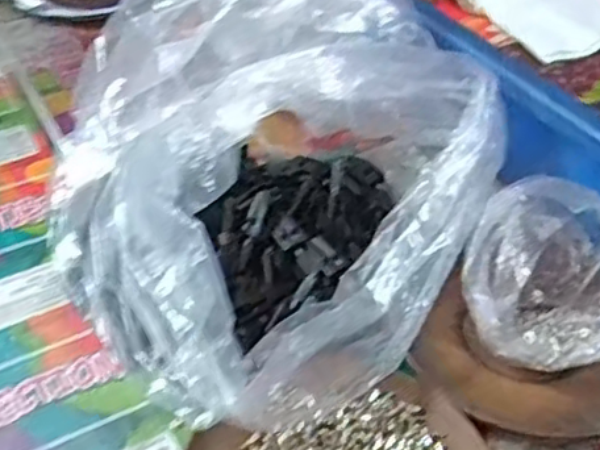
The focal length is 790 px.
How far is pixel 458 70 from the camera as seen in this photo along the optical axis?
36.7 cm

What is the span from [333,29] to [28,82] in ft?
0.713

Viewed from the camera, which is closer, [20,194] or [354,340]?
[354,340]

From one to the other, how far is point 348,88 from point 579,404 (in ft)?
0.569

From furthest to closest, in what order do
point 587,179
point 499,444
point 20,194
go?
point 20,194 > point 587,179 > point 499,444

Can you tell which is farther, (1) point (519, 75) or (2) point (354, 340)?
(1) point (519, 75)

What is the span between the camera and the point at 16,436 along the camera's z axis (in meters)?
0.321

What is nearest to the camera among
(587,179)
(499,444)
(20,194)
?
(499,444)

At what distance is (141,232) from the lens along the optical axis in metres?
0.327

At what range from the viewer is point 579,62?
19.80 inches

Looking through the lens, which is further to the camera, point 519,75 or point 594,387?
point 519,75

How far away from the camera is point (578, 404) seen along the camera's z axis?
332 mm

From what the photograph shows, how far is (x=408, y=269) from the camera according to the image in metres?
0.351

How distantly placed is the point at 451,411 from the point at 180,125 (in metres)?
0.171

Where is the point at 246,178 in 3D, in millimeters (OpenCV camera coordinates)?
(-28, -24, 413)

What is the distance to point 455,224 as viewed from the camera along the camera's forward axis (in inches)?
13.80

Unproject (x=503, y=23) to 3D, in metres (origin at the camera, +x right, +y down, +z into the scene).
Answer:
(0.137, -0.136, 0.535)

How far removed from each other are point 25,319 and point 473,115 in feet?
0.739

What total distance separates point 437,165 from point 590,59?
0.650 ft

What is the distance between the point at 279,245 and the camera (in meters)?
0.380

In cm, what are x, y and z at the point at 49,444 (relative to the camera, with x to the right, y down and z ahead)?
(-10.1, 8.8, 31.8)

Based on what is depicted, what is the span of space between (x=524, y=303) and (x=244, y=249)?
0.430 ft

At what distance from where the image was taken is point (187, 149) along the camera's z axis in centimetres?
36.1
